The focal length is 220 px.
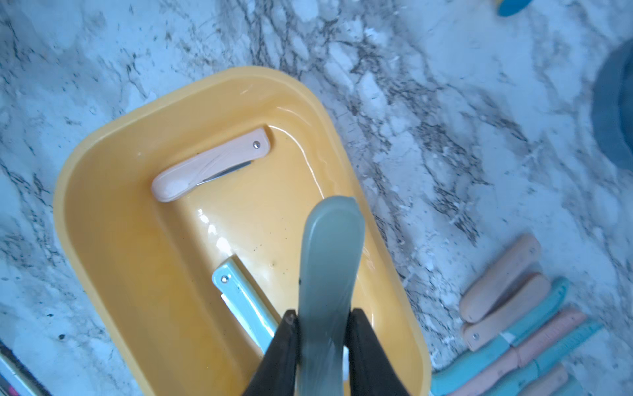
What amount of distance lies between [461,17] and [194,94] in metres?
0.236

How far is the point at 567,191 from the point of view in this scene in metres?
0.226

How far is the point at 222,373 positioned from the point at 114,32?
26.6cm

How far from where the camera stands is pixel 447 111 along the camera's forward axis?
206mm

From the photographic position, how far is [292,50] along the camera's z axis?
187 millimetres

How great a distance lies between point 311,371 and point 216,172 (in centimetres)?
14.7

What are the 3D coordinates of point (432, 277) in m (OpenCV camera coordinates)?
(0.111, 0.073, 0.215)

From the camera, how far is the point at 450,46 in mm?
203

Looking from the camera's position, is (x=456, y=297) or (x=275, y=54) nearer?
(x=275, y=54)

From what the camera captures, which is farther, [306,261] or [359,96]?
[359,96]

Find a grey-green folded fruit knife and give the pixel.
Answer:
(331,257)

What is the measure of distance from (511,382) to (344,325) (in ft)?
0.850

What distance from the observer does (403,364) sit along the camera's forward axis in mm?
165

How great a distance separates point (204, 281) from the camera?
18.8cm

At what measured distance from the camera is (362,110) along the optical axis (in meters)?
0.197

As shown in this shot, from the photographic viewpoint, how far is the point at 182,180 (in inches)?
6.90

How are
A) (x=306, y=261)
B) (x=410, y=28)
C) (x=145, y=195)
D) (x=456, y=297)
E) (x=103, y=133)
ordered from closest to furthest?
(x=306, y=261) → (x=103, y=133) → (x=145, y=195) → (x=410, y=28) → (x=456, y=297)

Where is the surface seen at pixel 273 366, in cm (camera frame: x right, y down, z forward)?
(-1.3, 4.6, 6.5)

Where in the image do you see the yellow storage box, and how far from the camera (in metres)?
(112, 219), 0.142 metres
